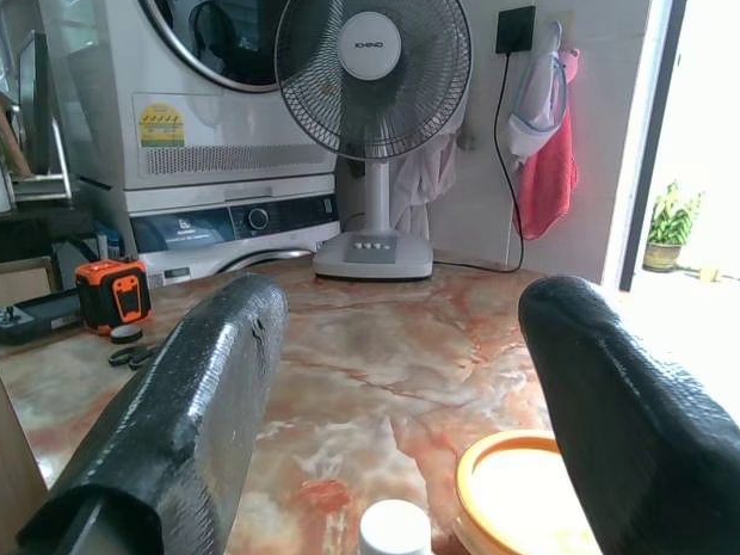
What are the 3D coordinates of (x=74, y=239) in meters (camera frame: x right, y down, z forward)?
(-0.628, -0.081, 1.023)

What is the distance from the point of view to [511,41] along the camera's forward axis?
99.9 centimetres

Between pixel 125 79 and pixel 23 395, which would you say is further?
pixel 125 79

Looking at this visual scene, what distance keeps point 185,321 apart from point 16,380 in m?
0.605

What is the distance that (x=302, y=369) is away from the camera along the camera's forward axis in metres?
0.574

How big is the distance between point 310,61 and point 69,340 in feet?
1.920

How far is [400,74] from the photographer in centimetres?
85.8

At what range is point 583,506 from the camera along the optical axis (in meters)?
0.079

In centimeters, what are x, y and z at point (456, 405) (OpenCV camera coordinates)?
(9.0, 13.3, 50.2)

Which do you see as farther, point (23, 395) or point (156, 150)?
point (156, 150)

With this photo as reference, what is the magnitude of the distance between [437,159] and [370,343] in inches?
24.88

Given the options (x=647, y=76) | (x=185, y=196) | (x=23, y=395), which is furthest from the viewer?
(x=185, y=196)

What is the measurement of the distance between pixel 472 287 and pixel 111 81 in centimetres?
77.3

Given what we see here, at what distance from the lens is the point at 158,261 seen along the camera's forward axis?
3.324 ft

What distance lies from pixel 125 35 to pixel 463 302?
785 mm

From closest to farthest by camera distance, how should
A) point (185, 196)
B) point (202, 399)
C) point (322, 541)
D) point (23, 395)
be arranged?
1. point (202, 399)
2. point (322, 541)
3. point (23, 395)
4. point (185, 196)

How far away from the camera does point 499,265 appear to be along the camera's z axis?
98.4 cm

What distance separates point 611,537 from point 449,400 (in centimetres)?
45.3

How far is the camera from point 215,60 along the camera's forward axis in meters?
1.012

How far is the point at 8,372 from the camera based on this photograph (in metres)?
0.558

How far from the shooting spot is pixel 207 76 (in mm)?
996

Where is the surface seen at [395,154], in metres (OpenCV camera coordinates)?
(0.048, -0.226, 0.888)

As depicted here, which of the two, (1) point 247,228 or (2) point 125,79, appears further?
(1) point 247,228
